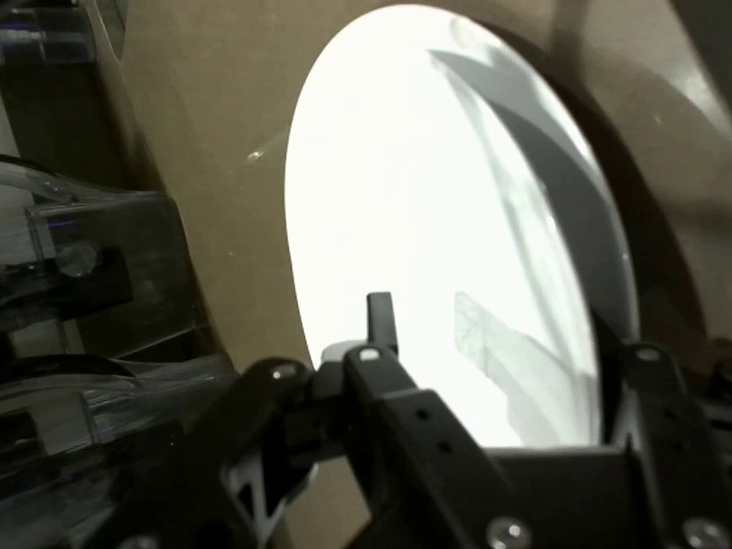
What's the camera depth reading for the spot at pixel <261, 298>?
42.1 centimeters.
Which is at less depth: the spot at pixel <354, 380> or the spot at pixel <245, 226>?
The spot at pixel <354, 380>.
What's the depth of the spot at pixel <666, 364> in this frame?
11.6 centimeters.
